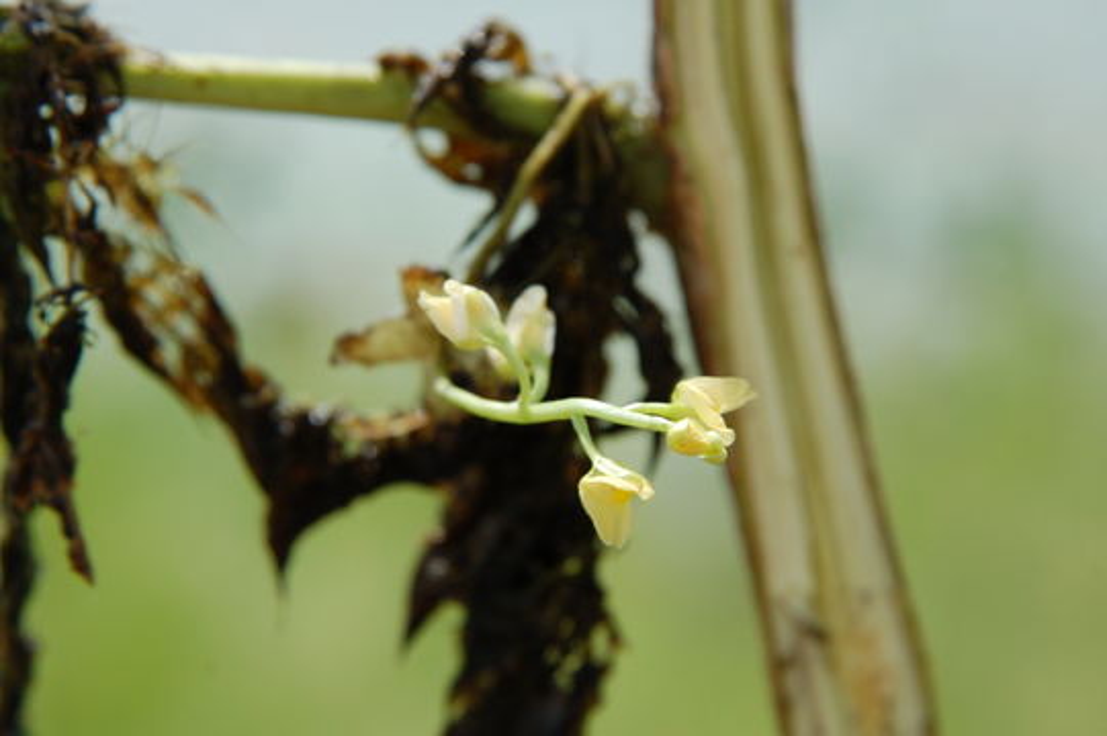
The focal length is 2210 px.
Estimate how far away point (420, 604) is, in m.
0.321
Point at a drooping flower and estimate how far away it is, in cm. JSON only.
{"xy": [526, 332], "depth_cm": 23.6}
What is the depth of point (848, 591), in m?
0.275
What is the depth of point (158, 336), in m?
0.302
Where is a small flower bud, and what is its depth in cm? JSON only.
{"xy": [612, 499], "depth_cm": 20.8}
